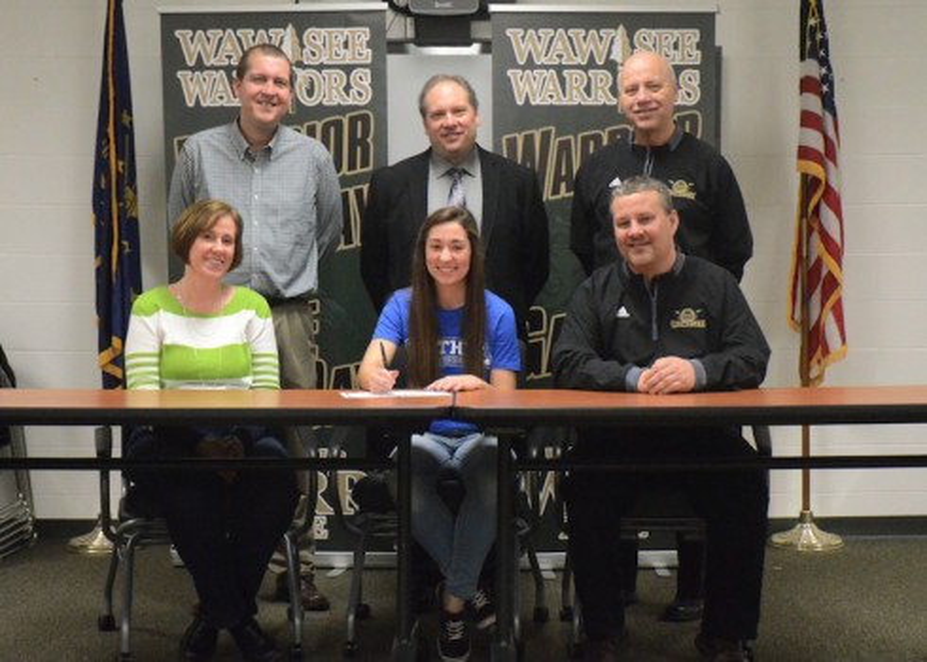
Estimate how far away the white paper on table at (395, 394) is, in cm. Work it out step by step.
Edges: (340, 395), (450, 393)
Physical span ≈ 25.8 cm
Apparent span = √((450 − 340)² + (395 − 393)²) = 110 px
Focal length ≈ 1130 px
Depth = focal length × physical span / apparent span = 1130 × 25.8 / 110 = 265.0 cm
